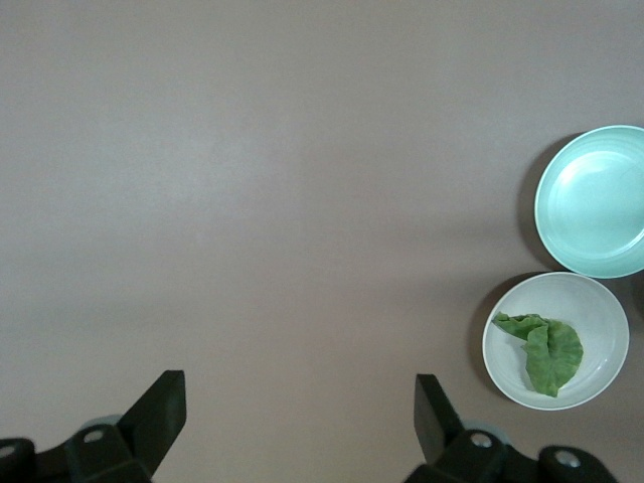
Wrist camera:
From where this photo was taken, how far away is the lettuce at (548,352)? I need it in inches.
approximately 20.5 in
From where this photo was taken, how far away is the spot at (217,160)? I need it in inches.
approximately 20.7 in
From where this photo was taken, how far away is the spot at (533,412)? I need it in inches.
approximately 22.3 in
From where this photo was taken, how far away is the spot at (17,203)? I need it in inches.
approximately 21.2 in
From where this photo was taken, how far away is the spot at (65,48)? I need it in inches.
approximately 20.1 in
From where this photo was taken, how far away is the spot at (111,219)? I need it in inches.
approximately 21.3 in
